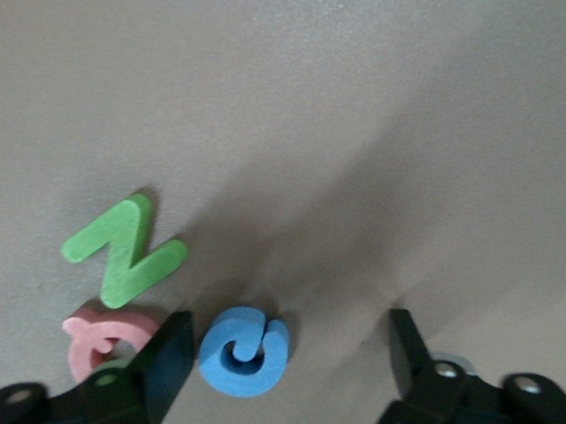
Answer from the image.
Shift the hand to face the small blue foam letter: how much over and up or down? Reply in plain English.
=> Roughly 1.6 centimetres left and 0.7 centimetres down.
